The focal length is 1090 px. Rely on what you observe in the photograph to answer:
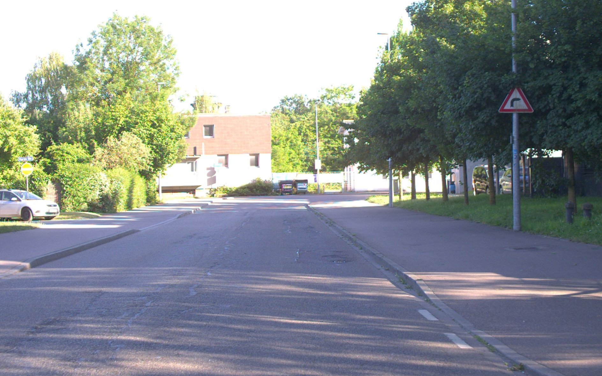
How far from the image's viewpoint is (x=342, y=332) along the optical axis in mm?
10336

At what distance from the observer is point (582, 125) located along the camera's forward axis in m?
25.4

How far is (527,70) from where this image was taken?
2636 cm

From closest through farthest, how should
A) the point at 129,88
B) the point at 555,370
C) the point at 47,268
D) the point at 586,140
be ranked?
the point at 555,370
the point at 47,268
the point at 586,140
the point at 129,88

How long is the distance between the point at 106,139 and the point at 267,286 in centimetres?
5804

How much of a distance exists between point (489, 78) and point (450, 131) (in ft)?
33.0

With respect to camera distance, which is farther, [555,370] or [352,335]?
[352,335]

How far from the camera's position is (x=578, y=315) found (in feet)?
37.4

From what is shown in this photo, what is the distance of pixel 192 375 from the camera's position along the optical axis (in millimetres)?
8023

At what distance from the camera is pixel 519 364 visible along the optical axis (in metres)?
8.59

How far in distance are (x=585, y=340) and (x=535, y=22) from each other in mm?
17445

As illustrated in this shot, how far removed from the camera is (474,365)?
8599mm

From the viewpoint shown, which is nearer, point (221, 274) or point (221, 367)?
point (221, 367)

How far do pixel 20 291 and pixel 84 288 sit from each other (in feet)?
2.79

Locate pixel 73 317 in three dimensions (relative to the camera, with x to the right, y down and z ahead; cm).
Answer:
(-239, 135, 1146)

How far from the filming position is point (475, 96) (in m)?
26.8

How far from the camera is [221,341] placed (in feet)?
31.4

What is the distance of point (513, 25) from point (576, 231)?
8.21 m

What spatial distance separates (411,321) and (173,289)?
12.9ft

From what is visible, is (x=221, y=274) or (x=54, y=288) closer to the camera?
(x=54, y=288)

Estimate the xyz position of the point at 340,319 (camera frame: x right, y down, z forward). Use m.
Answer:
(0.41, 1.34, 11.21)

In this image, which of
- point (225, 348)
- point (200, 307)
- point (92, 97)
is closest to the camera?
point (225, 348)

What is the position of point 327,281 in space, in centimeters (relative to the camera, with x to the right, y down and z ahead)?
(36, 130, 1525)
